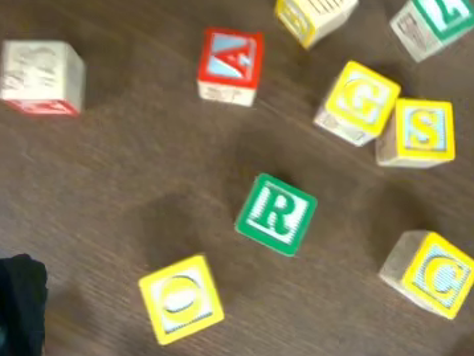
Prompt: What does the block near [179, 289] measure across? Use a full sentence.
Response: The real width of the block near [179, 289] is roughly 3.1 centimeters.

